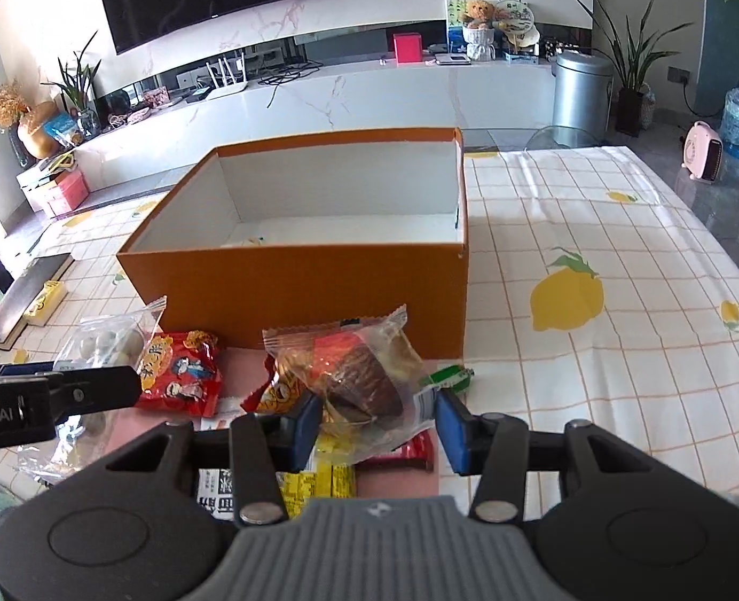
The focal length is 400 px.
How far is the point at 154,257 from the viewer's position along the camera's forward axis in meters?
0.295

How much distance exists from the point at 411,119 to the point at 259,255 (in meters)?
1.593

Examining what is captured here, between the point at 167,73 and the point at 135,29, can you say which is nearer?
the point at 135,29

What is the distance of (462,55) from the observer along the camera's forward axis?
61.62 inches

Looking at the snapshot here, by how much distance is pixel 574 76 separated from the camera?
1251 mm

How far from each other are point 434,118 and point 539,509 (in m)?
1.707

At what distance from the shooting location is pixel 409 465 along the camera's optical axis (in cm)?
26.5

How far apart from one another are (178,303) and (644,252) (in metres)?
0.501

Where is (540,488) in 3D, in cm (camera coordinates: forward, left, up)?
(23.6, -11.7, -12.9)

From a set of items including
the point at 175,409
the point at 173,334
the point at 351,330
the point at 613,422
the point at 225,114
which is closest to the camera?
the point at 351,330

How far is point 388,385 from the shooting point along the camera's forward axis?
0.135 metres

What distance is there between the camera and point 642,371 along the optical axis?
0.932ft

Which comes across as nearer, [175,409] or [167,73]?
[175,409]

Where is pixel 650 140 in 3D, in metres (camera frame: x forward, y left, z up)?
(1.514, -1.391, 0.805)

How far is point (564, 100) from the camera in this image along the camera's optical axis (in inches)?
53.71

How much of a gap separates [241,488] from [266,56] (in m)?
2.055

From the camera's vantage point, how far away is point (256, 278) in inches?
11.50

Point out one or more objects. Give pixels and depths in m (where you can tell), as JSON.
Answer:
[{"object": "clear-wrapped brown cake", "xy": [354, 375]}, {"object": "red chip bag", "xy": [274, 399], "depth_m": 0.268}, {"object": "red bar", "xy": [402, 455]}]
